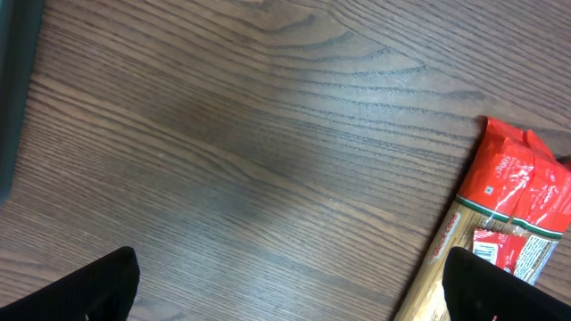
> What's the camera's distance to pixel <57, 79>? Measure in centimeters.
22.5 cm
> Estimate the camera's range to pixel <61, 71>. Measure in centimeters.
22.4 cm
> How far does the camera sit from pixel <406, 299>? Measure in centimeters.
25.9 cm
> distance from camera to pixel <112, 133>? Measure in centimeters.
23.4 cm
